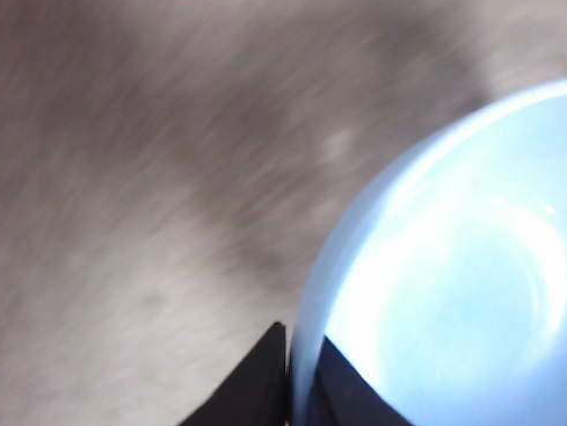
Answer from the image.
As far as I can tell, pixel (387, 390) is sixteen centimetres from the camera.
Pixel (387, 390) and pixel (218, 91) are eleven centimetres apart.
The direct distance between pixel (491, 38) and pixel (312, 44) works out to nine centimetres.
